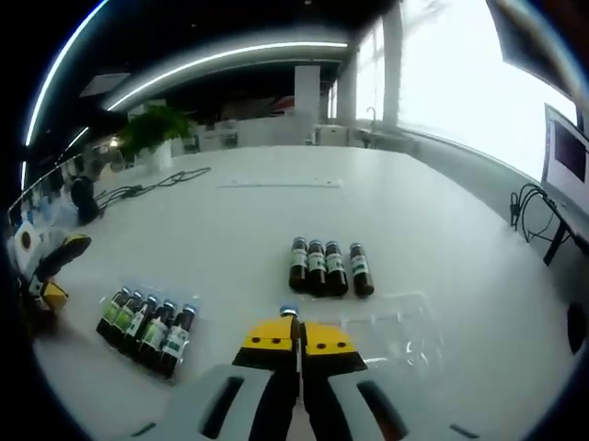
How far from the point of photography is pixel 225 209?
1.086ft

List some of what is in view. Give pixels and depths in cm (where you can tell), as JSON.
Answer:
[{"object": "empty clear plastic box", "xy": [405, 331]}, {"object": "blue-capped bottle", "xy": [288, 312]}, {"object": "clear strip", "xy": [275, 183]}, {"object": "plant", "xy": [156, 130], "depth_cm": 55.3}]

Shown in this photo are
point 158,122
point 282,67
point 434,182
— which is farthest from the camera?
point 282,67

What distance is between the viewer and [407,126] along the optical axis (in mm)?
1565

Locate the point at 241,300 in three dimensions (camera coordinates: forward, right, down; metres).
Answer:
(0.167, -0.058, 0.071)

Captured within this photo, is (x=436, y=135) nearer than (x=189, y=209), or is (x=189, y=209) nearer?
(x=189, y=209)

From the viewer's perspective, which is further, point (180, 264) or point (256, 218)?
point (256, 218)

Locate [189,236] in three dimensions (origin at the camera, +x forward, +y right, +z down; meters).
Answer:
(0.258, -0.173, 0.016)

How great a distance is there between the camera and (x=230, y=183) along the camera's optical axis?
454 mm

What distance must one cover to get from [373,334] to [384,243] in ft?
0.45

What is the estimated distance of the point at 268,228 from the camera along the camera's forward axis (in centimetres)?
27.6

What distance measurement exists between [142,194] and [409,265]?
687 millimetres

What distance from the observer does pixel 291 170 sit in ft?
1.74

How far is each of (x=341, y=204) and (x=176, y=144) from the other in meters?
4.60

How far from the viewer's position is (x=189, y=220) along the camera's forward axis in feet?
0.97

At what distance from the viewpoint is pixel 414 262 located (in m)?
0.21

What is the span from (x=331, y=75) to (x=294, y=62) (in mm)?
1028

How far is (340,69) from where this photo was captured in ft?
11.54
